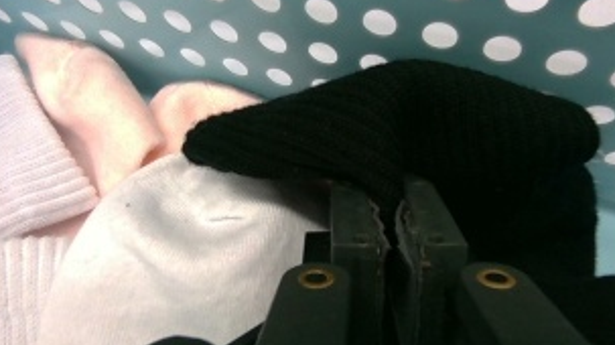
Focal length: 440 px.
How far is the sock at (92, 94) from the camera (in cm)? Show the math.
Physical size ≈ 2.7 cm
Edge pixels: (52, 121), (125, 73)
Size in pixels = √((125 − 52)² + (121 − 73)²) = 87 px
Distance = focal length × physical size ÷ size in pixels = 440 × 2.7 ÷ 87 = 13.7 cm
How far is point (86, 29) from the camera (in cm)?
14.5
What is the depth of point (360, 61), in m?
0.121
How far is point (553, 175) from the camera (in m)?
0.097
